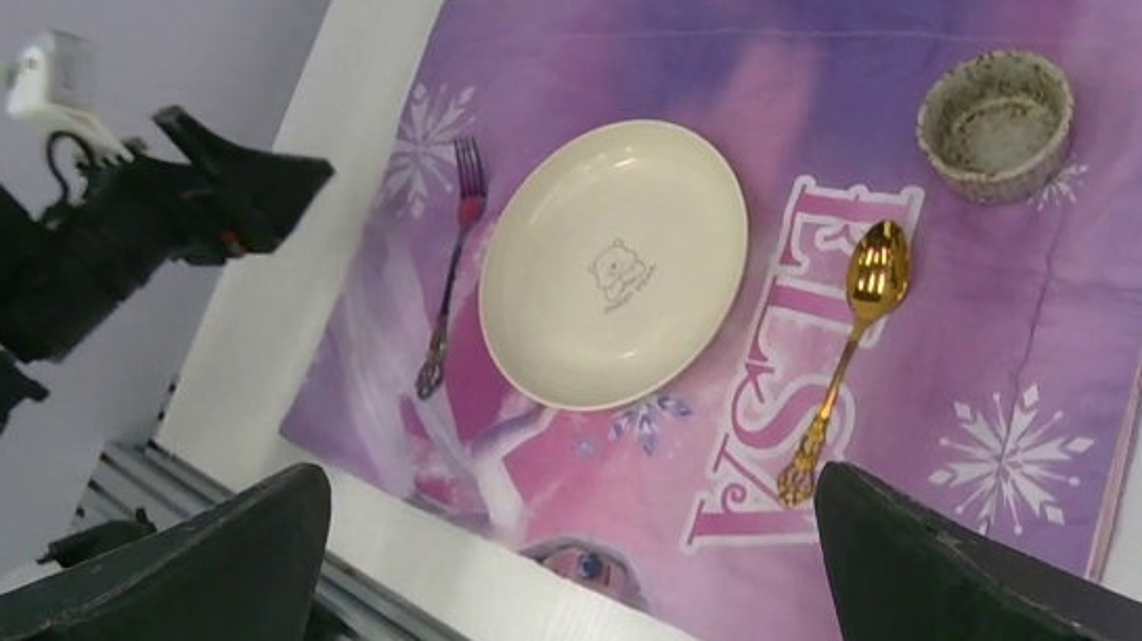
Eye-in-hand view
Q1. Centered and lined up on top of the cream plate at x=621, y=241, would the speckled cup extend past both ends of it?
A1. no

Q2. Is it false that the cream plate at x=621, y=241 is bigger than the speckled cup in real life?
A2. no

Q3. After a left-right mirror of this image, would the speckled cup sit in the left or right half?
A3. left

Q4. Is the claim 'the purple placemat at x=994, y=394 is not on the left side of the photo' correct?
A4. yes

